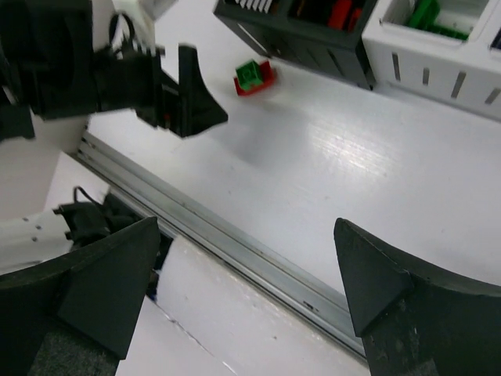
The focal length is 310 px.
With x increasing toward the image's left edge, which of the metal rail at column 236, row 244 or the red lego at column 340, row 14 has the smaller x?
A. the red lego
B. the metal rail
-> A. the red lego
Which would a vertical shutter slit moving right-to-left across the frame expose last, the red lego at column 340, row 14 or the metal rail at column 236, row 244?
A. the red lego
B. the metal rail
-> B. the metal rail
Which way should the wrist camera pan, left or right, to push the white containers at column 438, row 66 out of the image soonest?
A. right
B. left
-> B. left
